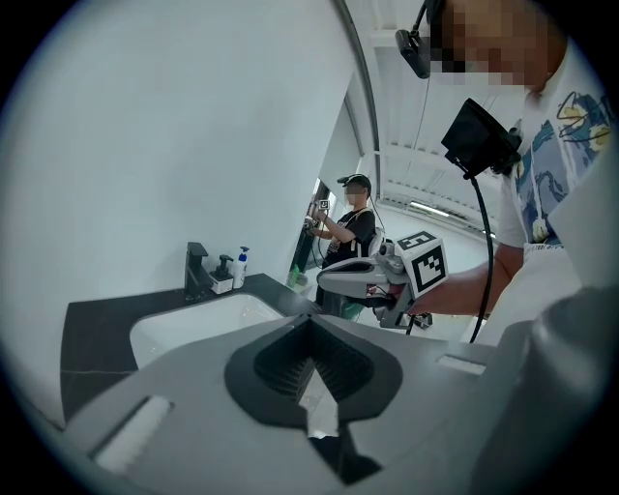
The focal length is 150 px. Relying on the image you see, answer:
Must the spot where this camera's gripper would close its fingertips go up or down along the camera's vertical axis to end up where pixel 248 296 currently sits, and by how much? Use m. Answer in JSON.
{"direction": "down", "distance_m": 0.142}

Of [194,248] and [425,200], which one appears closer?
[194,248]

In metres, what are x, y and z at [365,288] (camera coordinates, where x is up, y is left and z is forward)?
(-0.059, -0.076, 0.193)

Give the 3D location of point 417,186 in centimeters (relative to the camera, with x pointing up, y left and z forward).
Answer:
(140.1, -244.9, 278.3)

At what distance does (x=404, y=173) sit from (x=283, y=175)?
118.26 inches

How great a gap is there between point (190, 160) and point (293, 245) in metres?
0.695

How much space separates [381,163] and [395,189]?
1.233m

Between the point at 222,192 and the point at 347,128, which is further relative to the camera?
the point at 347,128

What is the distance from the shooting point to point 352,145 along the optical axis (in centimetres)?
162.2

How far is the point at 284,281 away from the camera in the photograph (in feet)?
3.235

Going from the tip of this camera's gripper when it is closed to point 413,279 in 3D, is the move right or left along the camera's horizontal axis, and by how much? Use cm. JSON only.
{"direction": "right", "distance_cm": 12.7}

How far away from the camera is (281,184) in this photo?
65.3 cm

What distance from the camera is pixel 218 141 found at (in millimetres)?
349

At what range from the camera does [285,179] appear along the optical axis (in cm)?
66.3

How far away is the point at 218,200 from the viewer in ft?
1.425

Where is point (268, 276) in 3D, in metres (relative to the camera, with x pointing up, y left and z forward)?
(-0.167, 0.242, 0.807)

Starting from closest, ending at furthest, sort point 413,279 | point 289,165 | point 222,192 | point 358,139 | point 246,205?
1. point 413,279
2. point 222,192
3. point 246,205
4. point 289,165
5. point 358,139

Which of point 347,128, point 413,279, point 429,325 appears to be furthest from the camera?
point 429,325

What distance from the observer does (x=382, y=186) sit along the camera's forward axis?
328.1 centimetres

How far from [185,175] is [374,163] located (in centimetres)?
289.4

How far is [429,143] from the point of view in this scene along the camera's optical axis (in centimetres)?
143.8

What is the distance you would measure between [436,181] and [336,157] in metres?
2.392

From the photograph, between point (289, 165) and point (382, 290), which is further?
point (289, 165)

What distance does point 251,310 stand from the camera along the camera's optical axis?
0.508 meters

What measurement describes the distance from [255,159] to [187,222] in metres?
0.335

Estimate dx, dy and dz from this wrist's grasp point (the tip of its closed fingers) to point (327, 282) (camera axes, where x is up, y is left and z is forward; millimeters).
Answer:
(1, -16, 99)

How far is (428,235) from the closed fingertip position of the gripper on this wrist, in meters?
0.192
